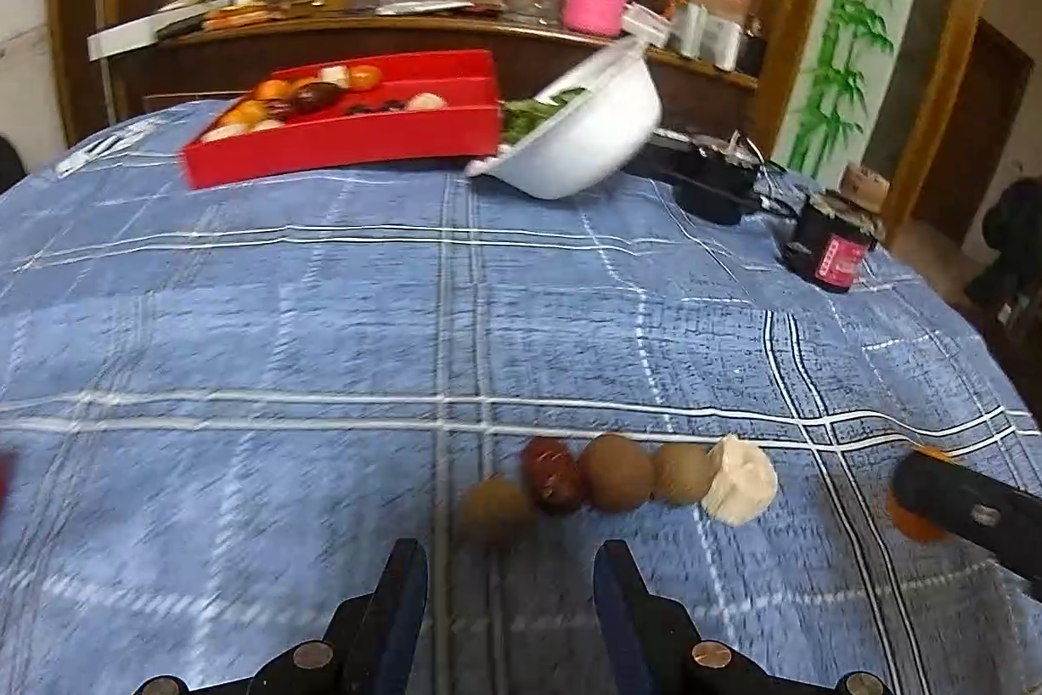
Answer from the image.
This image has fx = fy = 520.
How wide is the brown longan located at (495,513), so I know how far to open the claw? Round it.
approximately 1 inch

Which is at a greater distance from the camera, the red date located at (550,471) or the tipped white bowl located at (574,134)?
the tipped white bowl

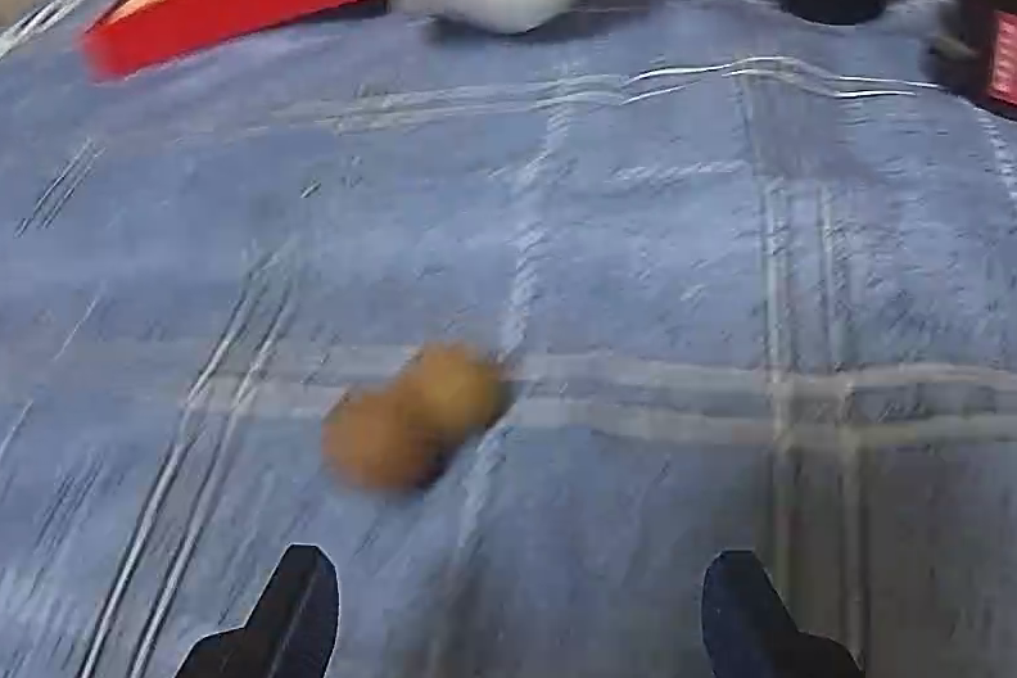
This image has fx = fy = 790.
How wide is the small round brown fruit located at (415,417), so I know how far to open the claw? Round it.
approximately 1 inch

